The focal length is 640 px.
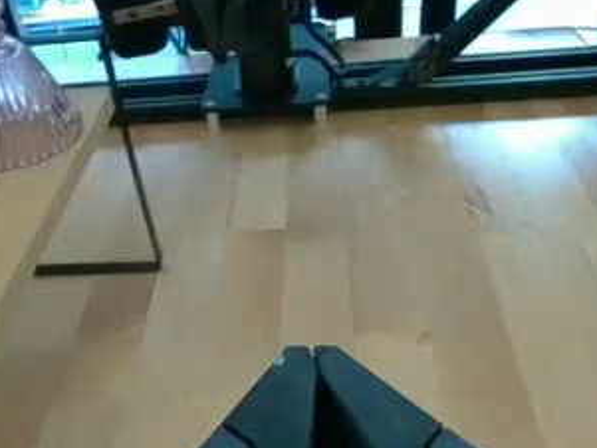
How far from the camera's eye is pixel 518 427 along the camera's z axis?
13.83 inches

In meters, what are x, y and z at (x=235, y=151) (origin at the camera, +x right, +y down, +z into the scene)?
(-0.061, -0.067, 0.607)

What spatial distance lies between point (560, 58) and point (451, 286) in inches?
13.65

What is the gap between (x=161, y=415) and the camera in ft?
1.20

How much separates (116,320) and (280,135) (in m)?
0.27

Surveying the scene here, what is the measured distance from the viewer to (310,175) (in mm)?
564

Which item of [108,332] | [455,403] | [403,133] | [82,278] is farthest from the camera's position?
[403,133]

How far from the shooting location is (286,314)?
1.406ft

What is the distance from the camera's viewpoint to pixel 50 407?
14.71 inches

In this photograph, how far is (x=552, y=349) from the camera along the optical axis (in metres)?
0.40

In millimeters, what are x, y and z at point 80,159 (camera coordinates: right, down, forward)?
(-113, -33, 327)

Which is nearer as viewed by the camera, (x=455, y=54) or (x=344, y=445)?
(x=344, y=445)

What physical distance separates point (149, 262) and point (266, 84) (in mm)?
247

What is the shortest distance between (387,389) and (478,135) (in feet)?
1.79

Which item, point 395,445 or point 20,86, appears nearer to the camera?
point 395,445

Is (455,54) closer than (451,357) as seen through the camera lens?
No

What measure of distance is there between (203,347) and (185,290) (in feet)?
0.20

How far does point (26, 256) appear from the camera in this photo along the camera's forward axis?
0.852 ft

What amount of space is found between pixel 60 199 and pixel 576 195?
0.40m

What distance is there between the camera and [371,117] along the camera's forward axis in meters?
0.64

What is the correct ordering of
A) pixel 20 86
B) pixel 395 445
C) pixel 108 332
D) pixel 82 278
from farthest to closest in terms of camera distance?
pixel 82 278 → pixel 108 332 → pixel 20 86 → pixel 395 445

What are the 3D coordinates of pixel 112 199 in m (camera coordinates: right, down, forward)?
(-0.163, -0.021, 0.553)

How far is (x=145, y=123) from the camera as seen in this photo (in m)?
0.66
